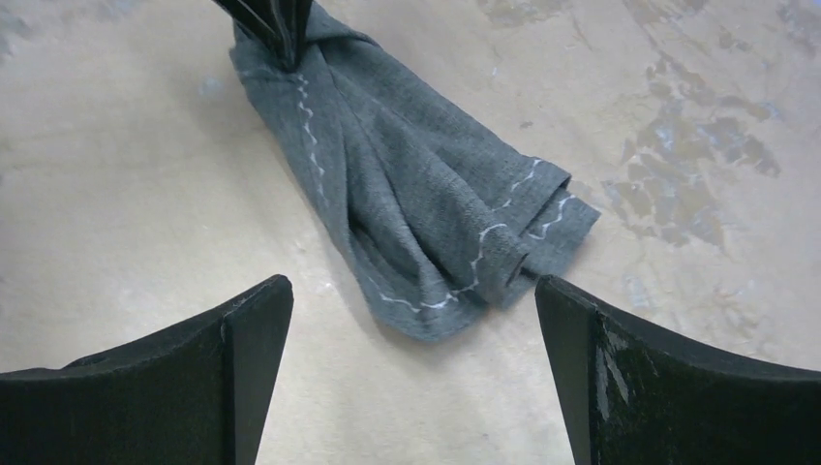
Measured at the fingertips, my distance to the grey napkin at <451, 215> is 0.089 meters.
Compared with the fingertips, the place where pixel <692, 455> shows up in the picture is lower.
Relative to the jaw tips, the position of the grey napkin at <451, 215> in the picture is higher.
